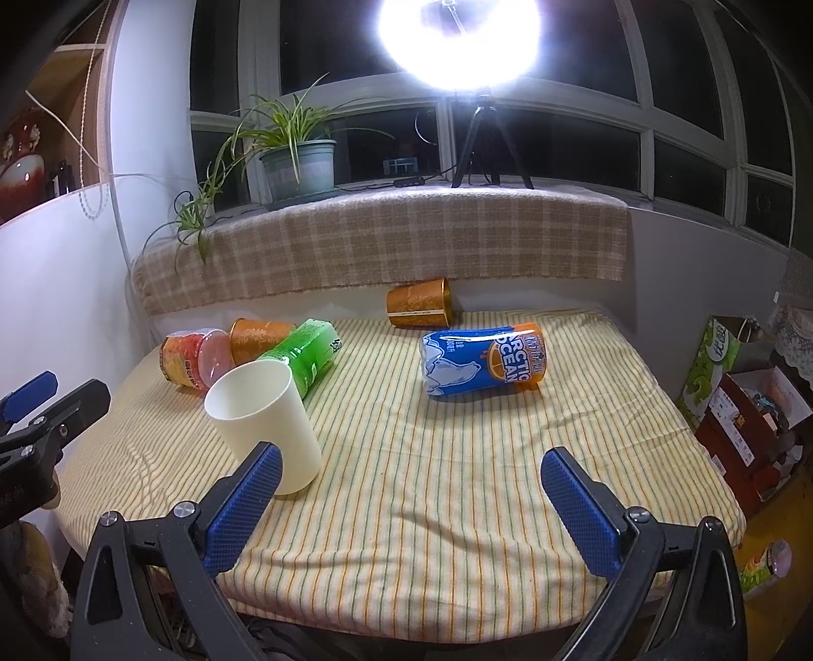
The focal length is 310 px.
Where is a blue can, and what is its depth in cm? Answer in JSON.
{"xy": [482, 363], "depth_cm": 29.8}
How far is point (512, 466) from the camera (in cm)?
24.4
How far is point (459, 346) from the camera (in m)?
0.300
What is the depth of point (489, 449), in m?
0.263
